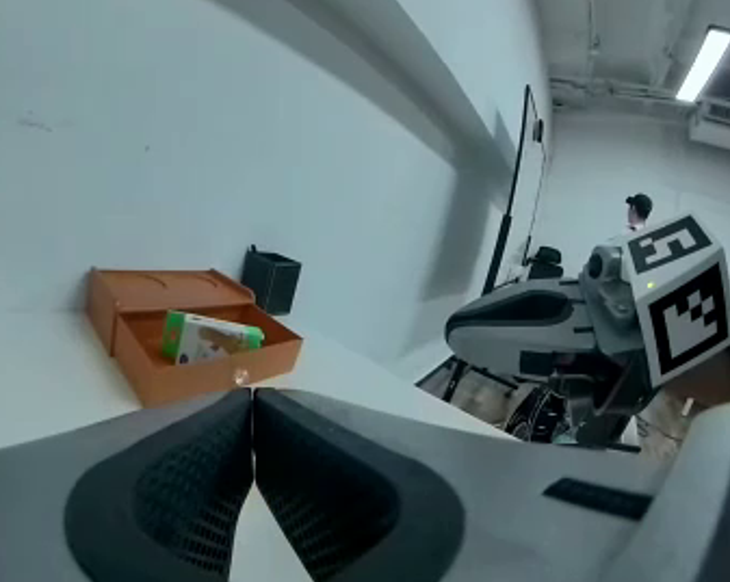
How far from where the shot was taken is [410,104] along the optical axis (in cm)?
137.4

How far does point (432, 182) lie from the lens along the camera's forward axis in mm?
1801

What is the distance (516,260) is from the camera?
2696 millimetres

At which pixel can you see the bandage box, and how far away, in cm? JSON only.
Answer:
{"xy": [211, 334], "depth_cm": 50.7}

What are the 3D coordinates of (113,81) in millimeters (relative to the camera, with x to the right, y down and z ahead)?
(-456, -401, 412)

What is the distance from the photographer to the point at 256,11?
2.005 ft

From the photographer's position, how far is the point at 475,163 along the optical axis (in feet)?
7.850

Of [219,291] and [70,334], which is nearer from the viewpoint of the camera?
[70,334]

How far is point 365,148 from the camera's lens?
3.867 ft

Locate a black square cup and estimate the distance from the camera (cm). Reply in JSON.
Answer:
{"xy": [271, 282], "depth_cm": 83.3}

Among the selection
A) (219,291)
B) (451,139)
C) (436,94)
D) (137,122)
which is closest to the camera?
(137,122)

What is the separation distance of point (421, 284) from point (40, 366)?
1967mm

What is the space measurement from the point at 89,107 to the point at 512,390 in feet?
12.767

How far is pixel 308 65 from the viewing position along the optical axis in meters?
0.816

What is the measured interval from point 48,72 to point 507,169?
9.689 feet

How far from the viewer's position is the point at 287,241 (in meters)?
0.987

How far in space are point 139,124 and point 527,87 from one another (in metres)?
2.082

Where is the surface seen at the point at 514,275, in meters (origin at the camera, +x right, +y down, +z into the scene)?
(1.283, -0.104, 2.892)

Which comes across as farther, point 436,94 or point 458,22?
point 436,94

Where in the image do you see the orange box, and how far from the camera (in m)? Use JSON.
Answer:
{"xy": [137, 308], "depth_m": 0.467}
